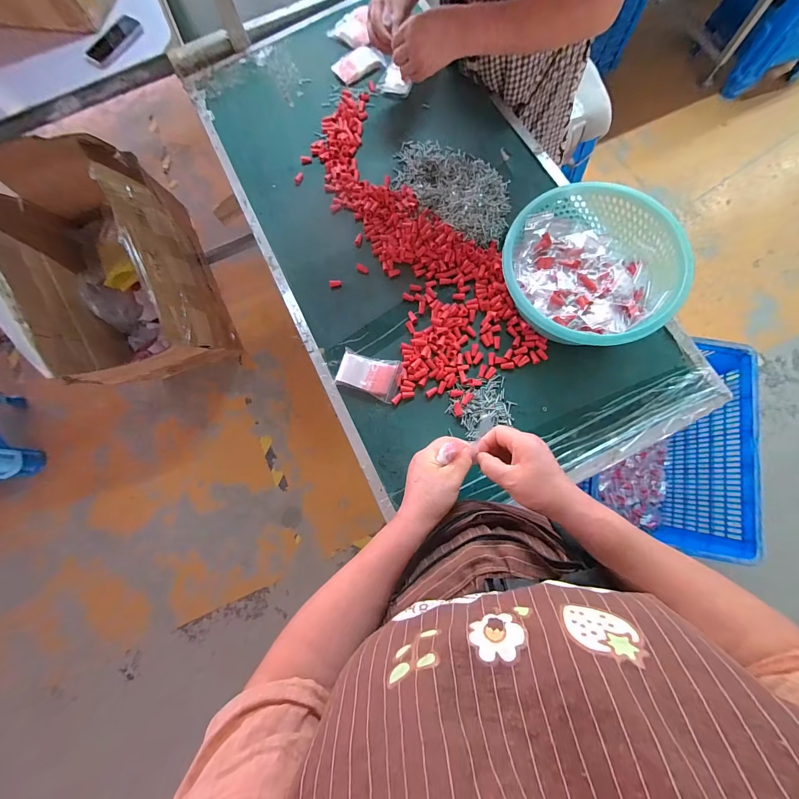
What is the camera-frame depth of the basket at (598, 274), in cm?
56.7
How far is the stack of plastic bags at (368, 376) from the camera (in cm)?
61.2
